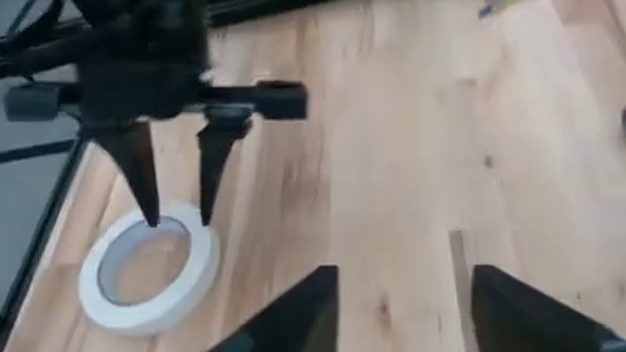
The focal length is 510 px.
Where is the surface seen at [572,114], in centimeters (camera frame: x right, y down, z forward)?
(20.9, -5.0, 38.9)

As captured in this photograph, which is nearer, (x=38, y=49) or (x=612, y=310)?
(x=612, y=310)

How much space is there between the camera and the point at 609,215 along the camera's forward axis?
32.7cm

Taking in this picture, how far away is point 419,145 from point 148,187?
0.214 m

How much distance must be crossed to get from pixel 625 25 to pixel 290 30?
1.113 ft

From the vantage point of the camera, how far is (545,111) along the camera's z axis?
399mm

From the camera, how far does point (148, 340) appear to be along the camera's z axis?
1.256 ft

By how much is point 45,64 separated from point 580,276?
68.4 cm

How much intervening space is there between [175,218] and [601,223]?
33.6cm

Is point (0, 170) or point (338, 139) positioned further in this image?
point (0, 170)

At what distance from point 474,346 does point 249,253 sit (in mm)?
187

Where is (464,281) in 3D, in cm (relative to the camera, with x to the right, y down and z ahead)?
(10.4, 7.2, 33.3)

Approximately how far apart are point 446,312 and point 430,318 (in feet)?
0.036

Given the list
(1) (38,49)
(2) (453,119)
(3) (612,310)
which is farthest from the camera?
(1) (38,49)

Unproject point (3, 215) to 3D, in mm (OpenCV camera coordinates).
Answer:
(-1149, 151, 1974)

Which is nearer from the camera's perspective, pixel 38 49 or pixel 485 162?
pixel 485 162

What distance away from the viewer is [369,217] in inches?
15.33

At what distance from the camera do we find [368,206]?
0.396 meters

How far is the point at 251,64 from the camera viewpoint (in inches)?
22.03

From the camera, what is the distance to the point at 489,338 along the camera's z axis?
89mm

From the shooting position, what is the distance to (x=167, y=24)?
30.1 centimetres

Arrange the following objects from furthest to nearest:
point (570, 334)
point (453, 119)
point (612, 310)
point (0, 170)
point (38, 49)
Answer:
point (0, 170) → point (38, 49) → point (453, 119) → point (612, 310) → point (570, 334)

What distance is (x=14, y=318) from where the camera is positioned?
436 mm
